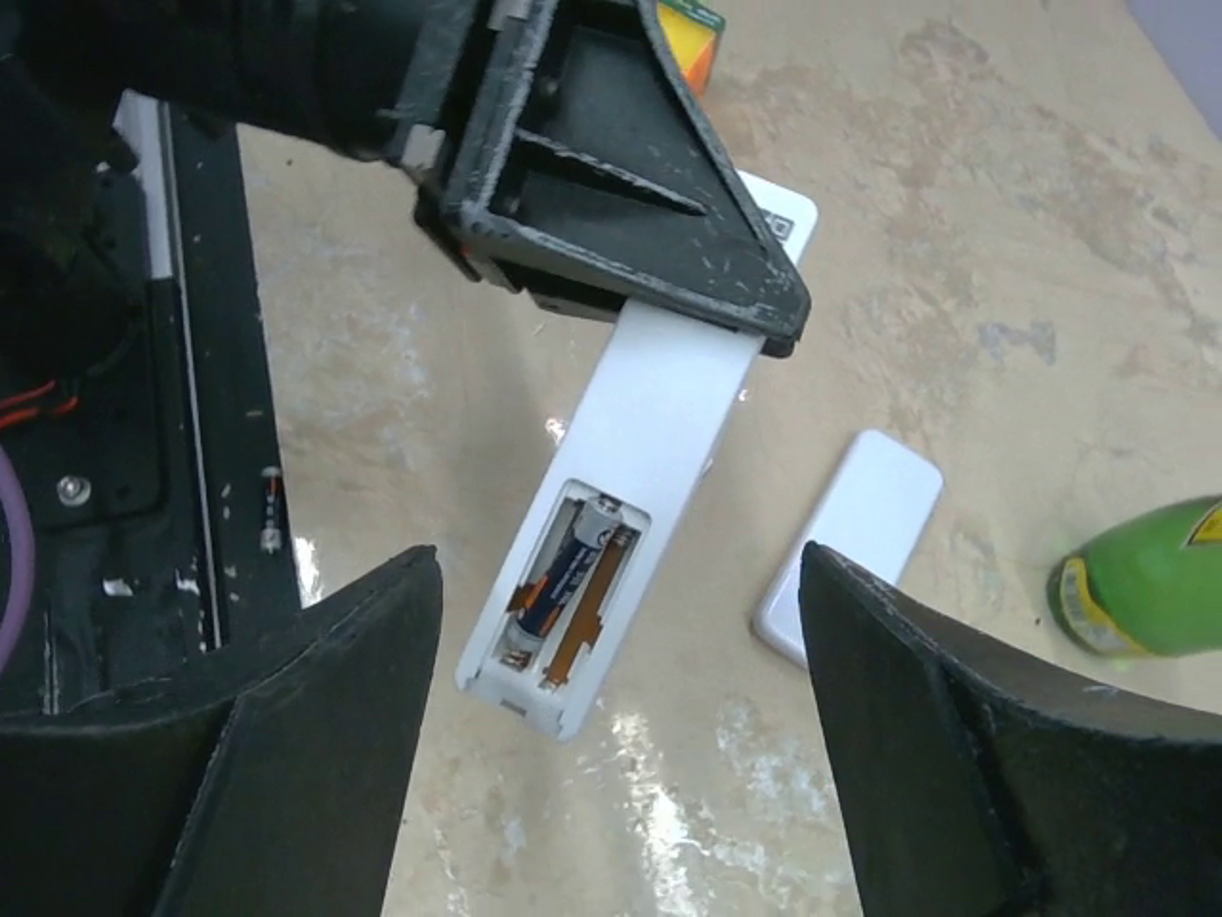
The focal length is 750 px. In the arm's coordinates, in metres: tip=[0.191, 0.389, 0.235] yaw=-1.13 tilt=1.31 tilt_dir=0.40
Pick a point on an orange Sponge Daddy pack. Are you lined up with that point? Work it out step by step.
Orange Sponge Daddy pack: pixel (694, 29)
Going straight down, the gripper lands at: (592, 614)
Error right in the picture ≈ 0.068 m
Error up in the picture ≈ 0.395 m
Picture right, in the arm's axes = (cos(yaw), sin(yaw)) = (cos(-1.13), sin(-1.13)) = (0.427, -0.904)
Picture up, in the arm's axes = (-sin(yaw), cos(yaw)) = (0.904, 0.427)
Move = error right × picture right + error up × picture up = 0.068 × (0.427, -0.904) + 0.395 × (0.904, 0.427) = (0.386, 0.107) m
Target = tip + move = (0.191, 0.389) + (0.386, 0.107) = (0.577, 0.496) m
Distance to move = √(0.386² + 0.107²) = 0.401 m
Lined up (within 0.02 m)? 0.401 ≥ 0.02, so no
